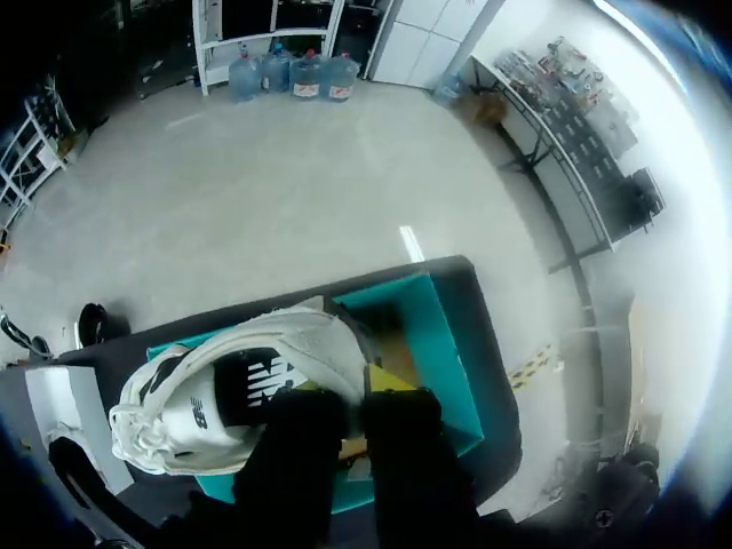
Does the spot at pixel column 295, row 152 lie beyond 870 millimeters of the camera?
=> yes
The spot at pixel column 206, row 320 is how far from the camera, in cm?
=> 38.0 centimeters
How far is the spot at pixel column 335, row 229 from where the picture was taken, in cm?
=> 134.8 centimeters
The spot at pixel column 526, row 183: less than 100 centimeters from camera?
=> no
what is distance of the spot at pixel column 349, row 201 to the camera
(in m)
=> 1.424 meters
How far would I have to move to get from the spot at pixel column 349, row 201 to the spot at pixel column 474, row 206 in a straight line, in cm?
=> 100.7 centimeters
